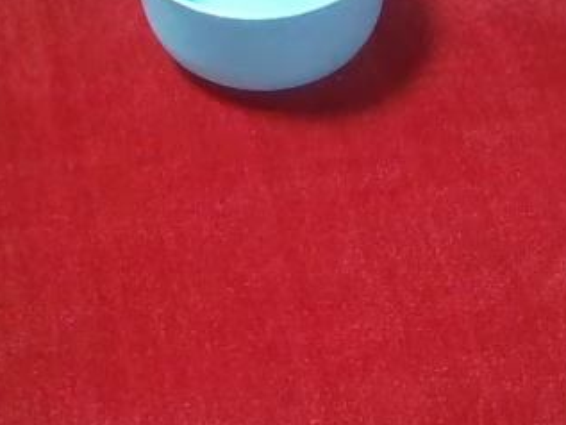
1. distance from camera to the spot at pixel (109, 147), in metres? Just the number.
0.458
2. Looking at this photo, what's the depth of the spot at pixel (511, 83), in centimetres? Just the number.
47.8
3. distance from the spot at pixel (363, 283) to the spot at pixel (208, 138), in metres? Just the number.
0.098
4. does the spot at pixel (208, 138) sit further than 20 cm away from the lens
yes
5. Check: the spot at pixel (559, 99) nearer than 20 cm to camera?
no
